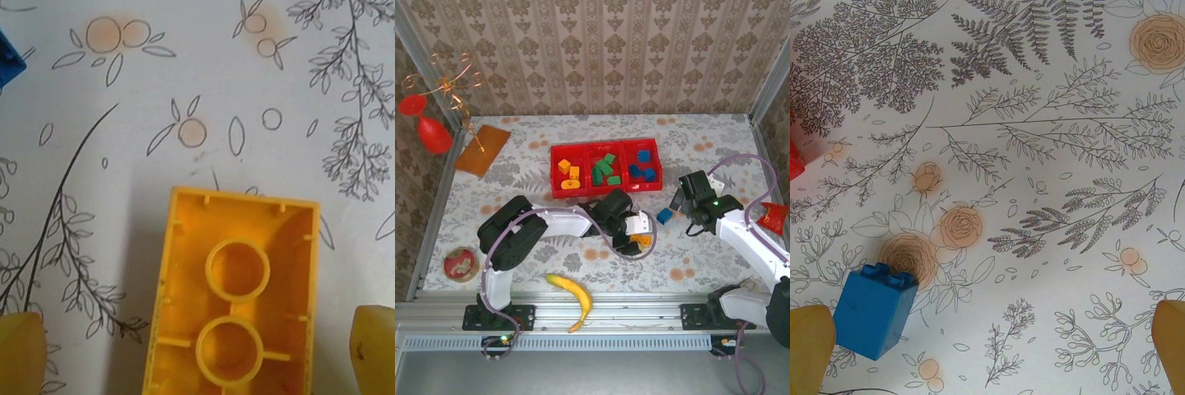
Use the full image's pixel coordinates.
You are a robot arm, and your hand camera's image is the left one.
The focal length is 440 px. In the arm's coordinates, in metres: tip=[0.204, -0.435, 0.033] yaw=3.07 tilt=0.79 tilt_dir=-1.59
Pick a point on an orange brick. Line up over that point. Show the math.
Orange brick: pixel (230, 340)
Going straight down, the gripper lands at: (198, 331)
Error right in the picture ≈ 0.007 m
Error up in the picture ≈ -0.002 m
Picture right, in the arm's axes = (cos(yaw), sin(yaw)) = (cos(3.07), sin(3.07)) = (-0.997, 0.072)
Picture up, in the arm's axes = (-sin(yaw), cos(yaw)) = (-0.072, -0.997)
Move = error right × picture right + error up × picture up = 0.007 × (-0.997, 0.072) + (-0.002) × (-0.072, -0.997) = (-0.007, 0.002) m
Target = tip + move = (0.204, -0.435) + (-0.007, 0.002) = (0.197, -0.433) m
Length of the move = √((-0.007)² + 0.002²) = 0.007 m
Lined up to begin with (within 0.02 m)? 0.007 < 0.02, so yes
